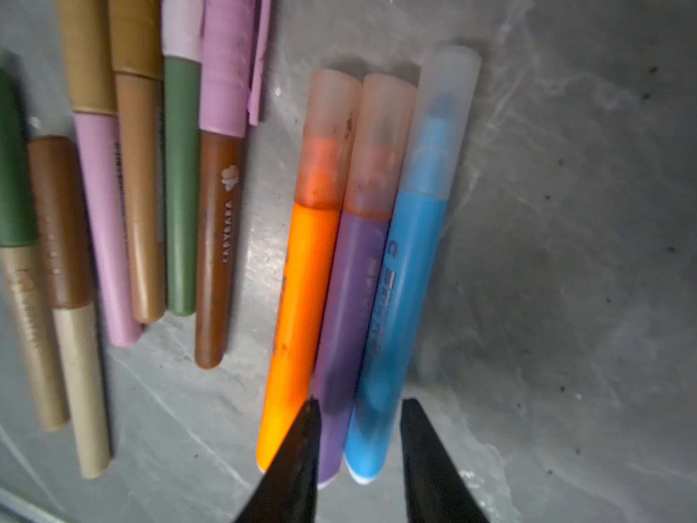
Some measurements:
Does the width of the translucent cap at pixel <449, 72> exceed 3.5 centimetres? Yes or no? no
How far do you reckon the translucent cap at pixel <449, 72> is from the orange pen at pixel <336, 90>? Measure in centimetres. 3.1 centimetres
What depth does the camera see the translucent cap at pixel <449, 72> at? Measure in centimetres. 8.3 centimetres
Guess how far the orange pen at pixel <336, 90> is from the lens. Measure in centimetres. 8.5 centimetres
